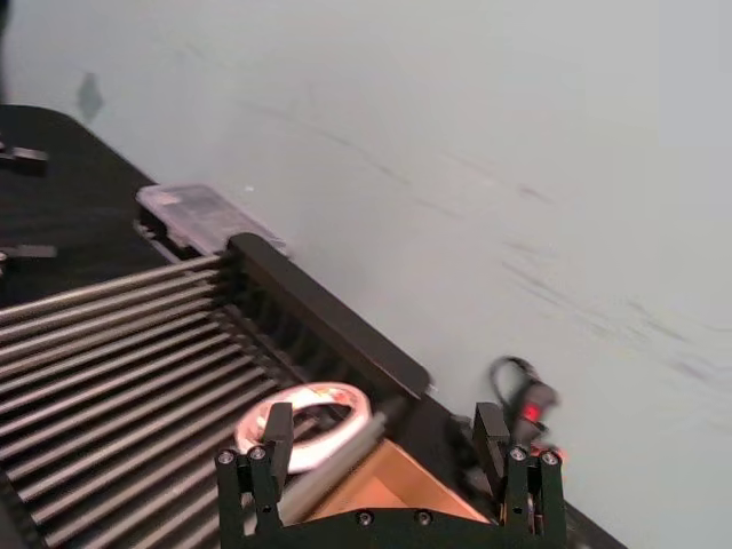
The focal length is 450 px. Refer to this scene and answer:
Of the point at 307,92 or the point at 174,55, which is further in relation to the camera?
the point at 174,55

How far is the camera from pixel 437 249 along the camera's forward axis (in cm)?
39.7

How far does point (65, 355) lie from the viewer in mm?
319

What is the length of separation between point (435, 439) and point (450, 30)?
1.114 feet

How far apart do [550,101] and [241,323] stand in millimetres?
310

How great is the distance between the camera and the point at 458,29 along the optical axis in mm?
340

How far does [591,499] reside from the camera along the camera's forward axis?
14.92 inches

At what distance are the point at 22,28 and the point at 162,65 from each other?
1.224 ft

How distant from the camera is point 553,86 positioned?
31.3cm

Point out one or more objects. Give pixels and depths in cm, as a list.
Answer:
- white tape [342,399]: 34.4 cm

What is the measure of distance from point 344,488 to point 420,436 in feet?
0.416

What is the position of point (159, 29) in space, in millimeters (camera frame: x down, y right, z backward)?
(-301, -250, -532)

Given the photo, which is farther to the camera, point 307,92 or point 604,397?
point 307,92

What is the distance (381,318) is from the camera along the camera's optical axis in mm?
454

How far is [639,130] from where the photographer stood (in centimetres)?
29.1

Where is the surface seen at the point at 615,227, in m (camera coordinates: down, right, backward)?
(-0.038, 0.173, -0.313)

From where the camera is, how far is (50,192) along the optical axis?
20.29 inches

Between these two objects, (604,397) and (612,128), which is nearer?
(612,128)
